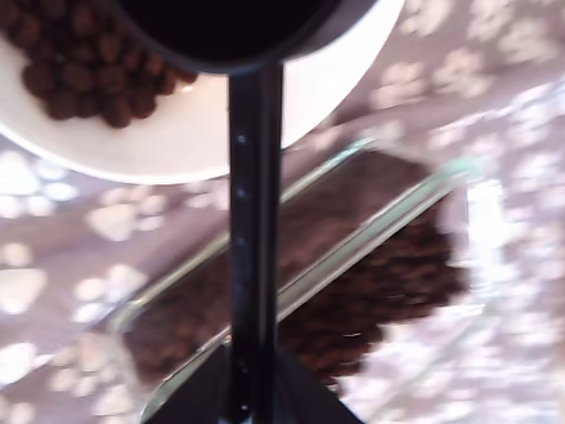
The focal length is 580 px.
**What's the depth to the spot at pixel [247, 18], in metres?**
about 0.085 metres

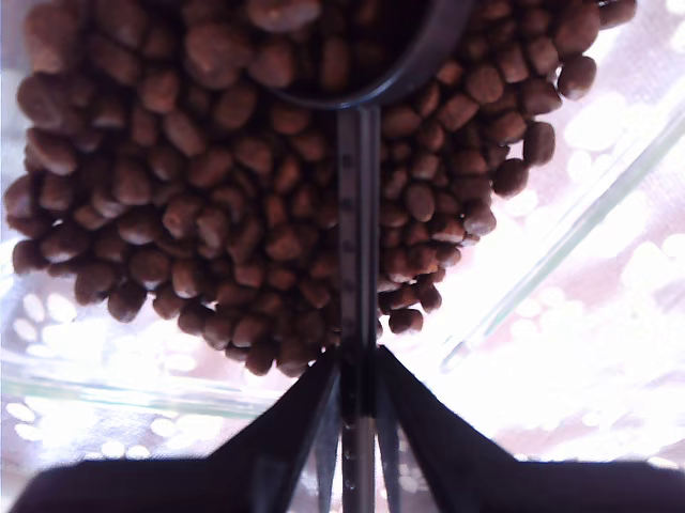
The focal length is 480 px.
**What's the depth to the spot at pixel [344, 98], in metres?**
about 0.088 metres

